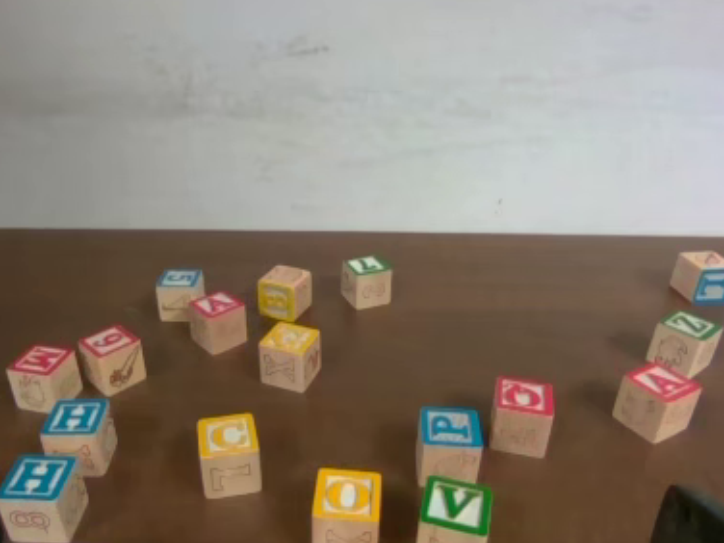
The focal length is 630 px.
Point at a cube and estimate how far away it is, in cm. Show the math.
Pixel: (347, 490)
Edges: (312, 514), (379, 519)
Size in pixels = √((379 − 312)² + (519 − 514)²) = 67 px
Actual size ≈ 3.0 cm
Depth = focal length × actual size / size in pixels = 630 × 3.0 / 67 = 28.2 cm
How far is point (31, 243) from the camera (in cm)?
61.8
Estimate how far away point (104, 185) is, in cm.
61.9
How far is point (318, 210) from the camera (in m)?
0.62
